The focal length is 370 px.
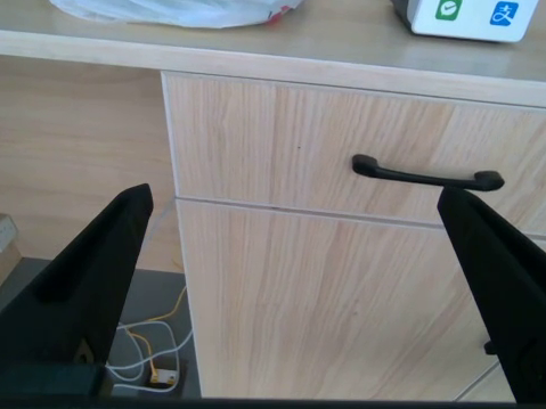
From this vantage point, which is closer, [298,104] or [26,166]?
[298,104]

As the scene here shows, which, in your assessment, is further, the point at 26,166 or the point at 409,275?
the point at 26,166

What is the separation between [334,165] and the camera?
1.042 feet

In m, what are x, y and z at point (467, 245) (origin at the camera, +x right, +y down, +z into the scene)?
(0.057, 0.012, 0.112)

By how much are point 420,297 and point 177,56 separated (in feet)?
1.17

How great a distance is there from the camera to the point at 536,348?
8.1 cm

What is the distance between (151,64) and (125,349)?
96.4cm

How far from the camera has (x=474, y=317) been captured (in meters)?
0.45

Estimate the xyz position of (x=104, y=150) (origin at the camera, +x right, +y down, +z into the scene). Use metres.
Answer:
(-0.406, -0.127, 0.910)

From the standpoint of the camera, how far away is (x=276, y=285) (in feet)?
1.44

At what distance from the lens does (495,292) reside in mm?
97

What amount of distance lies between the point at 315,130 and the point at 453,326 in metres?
0.33

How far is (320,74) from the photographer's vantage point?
0.868 ft

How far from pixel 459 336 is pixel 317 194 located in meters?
0.30

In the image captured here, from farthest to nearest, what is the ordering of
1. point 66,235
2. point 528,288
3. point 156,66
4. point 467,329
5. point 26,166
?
point 66,235, point 26,166, point 467,329, point 156,66, point 528,288

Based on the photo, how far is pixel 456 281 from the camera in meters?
0.41

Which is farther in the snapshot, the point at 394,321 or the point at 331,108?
the point at 394,321

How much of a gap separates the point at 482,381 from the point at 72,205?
1.02 meters

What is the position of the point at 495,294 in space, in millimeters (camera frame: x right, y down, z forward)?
(57, 23, 97)

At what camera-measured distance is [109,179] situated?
0.97 metres

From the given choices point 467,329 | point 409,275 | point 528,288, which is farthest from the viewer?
point 467,329

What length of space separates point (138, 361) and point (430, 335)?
81.1 centimetres

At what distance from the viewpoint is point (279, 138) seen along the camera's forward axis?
304 millimetres
